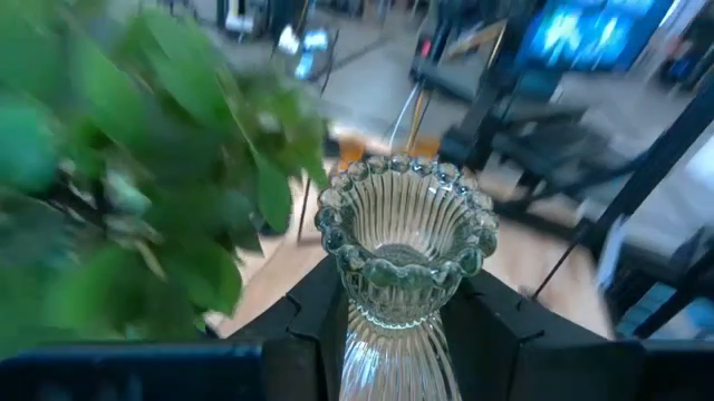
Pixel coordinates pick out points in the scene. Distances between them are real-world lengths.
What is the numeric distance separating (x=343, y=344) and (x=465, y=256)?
0.037 meters

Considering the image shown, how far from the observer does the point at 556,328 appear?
2.45 inches

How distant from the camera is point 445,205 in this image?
92mm

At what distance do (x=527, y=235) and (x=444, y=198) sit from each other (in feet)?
2.403

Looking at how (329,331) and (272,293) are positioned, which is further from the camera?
(272,293)

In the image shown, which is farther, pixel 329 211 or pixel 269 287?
pixel 269 287

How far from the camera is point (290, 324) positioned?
0.063 meters

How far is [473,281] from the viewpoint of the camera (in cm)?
8.3

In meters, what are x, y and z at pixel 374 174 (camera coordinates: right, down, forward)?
(0.004, -0.008, 0.095)

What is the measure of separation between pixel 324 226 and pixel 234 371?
0.167 ft

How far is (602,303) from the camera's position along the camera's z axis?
0.636m

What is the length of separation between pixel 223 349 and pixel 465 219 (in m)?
0.066

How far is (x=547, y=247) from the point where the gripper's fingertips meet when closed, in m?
0.721

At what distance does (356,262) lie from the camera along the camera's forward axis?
0.260 feet

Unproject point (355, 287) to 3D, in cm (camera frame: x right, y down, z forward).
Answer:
(-0.1, 1.9, 8.3)

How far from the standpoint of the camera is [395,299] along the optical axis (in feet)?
0.262

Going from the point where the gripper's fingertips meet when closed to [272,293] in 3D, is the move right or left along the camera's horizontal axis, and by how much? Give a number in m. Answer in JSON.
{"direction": "left", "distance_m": 0.139}

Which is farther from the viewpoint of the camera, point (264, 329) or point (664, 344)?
point (264, 329)

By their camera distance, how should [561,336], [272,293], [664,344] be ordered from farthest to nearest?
[272,293]
[561,336]
[664,344]

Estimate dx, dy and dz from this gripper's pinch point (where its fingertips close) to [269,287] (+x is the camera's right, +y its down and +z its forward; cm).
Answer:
(-14.5, 10.6, 42.8)

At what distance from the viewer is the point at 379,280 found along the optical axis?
7.6 centimetres

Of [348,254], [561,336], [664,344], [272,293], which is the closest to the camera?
[664,344]

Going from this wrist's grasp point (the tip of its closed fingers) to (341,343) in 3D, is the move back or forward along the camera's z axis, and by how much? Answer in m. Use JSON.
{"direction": "back", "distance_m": 0.024}

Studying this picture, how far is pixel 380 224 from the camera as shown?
10.1 centimetres

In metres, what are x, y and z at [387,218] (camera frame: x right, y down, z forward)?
(0.008, 0.004, 0.100)

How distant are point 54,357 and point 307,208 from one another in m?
0.650

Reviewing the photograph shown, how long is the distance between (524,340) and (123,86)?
157mm
